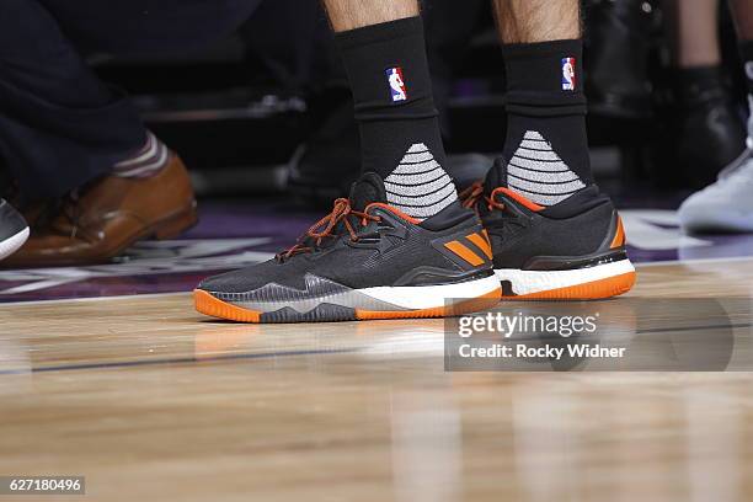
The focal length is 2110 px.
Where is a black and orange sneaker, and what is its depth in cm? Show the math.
Location: (364, 267)
Endpoints: (195, 294), (490, 250)
Size in the image = √((490 - 195)² + (294 - 250)²) = 298 px
Physical size ≈ 29.7 cm
Distance from the camera = focal length × physical size / size in the image = 2110 × 29.7 / 298 = 210.3 cm
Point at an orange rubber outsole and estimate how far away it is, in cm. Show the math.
Location: (361, 315)
Endpoints: (196, 308), (498, 300)
Size in the image = √((498 - 196)² + (308 - 300)²) = 302 px
Physical size ≈ 29.9 cm
Distance from the camera = focal length × physical size / size in the image = 2110 × 29.9 / 302 = 208.9 cm
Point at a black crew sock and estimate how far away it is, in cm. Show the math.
Location: (398, 113)
Endpoints: (375, 25), (425, 217)
Size in the image = √((425 - 375)² + (217 - 25)²) = 198 px
Physical size ≈ 19.7 cm
Distance from the camera = focal length × physical size / size in the image = 2110 × 19.7 / 198 = 209.9 cm
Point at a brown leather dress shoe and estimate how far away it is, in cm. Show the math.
Location: (113, 218)
Endpoints: (3, 262), (192, 188)
Size in the image = √((192 - 3)² + (262 - 188)²) = 203 px
Physical size ≈ 26.6 cm
Distance from the camera = focal length × physical size / size in the image = 2110 × 26.6 / 203 = 276.5 cm
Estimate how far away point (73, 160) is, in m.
2.728
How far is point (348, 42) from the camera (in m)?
2.092
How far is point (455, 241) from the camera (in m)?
2.107
